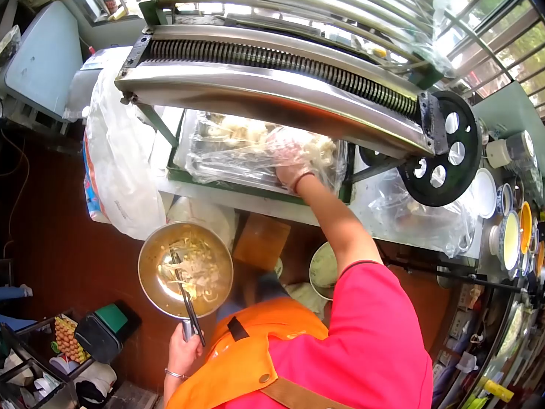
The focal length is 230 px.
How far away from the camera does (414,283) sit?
4.310 feet

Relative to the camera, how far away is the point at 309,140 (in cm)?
64.5

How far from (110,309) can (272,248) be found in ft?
3.39

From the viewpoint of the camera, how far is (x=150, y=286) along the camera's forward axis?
1.466ft

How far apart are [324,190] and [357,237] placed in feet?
0.53

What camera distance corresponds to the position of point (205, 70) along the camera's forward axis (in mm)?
278

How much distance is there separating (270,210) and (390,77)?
472 mm

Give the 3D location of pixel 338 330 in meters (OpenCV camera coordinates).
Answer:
(0.082, 0.148, 0.235)

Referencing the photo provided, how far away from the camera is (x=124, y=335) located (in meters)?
1.20

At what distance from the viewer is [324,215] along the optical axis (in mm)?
475

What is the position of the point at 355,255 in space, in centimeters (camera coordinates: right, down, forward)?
(14.9, 8.9, 38.2)

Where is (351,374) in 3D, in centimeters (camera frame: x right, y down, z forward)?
(8.0, 16.0, 16.5)

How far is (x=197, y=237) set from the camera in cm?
51.4

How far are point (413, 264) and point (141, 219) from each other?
144.2cm

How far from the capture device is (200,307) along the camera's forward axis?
19.54 inches

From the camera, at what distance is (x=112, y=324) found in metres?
0.93
